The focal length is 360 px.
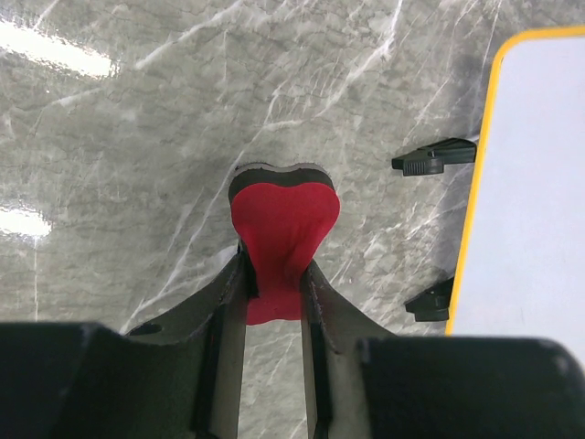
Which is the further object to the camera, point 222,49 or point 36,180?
point 222,49

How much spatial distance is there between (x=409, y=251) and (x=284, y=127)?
17.7 centimetres

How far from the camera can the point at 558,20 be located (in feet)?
1.127

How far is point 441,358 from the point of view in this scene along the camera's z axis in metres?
0.036

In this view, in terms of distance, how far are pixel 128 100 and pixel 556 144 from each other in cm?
28.4

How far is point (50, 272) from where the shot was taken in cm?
20.7

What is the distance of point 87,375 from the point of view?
3.7cm

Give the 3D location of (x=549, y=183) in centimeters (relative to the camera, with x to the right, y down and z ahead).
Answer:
(19.1, -2.8, 26.1)

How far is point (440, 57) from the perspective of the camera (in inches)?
11.45

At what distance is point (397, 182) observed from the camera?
31.0 centimetres

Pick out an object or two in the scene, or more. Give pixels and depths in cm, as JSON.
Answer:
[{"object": "red eraser", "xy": [283, 215], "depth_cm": 12.0}]

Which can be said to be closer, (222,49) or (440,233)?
(222,49)

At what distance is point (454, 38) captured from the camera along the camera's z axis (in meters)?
0.292

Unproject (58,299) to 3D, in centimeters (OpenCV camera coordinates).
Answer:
(-14.0, 4.7, 21.3)

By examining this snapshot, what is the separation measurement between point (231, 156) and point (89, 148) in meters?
0.083

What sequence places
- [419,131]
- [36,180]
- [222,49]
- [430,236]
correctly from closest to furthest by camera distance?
1. [36,180]
2. [222,49]
3. [419,131]
4. [430,236]

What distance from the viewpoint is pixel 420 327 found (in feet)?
1.266

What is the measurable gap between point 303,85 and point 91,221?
16.0 centimetres
